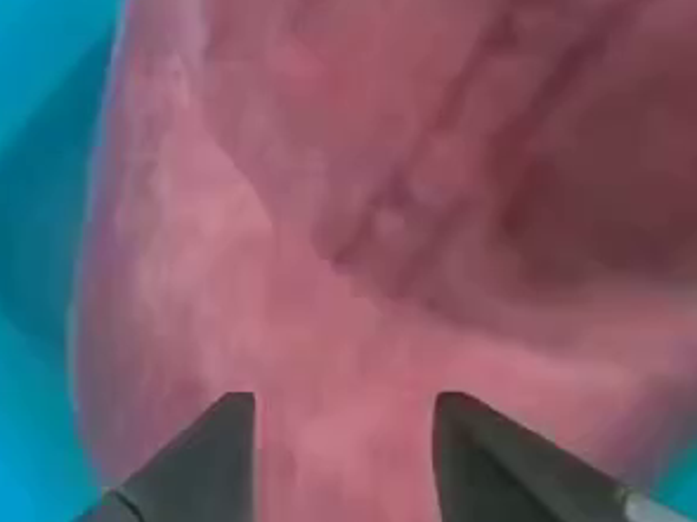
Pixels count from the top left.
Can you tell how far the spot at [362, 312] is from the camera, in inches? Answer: 6.1 in
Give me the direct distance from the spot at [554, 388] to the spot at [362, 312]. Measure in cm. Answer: 4.0 cm
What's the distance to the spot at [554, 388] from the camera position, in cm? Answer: 15.4 cm
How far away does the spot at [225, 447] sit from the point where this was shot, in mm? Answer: 84 mm
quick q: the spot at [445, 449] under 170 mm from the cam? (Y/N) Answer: Y
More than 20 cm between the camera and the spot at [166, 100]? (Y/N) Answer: N
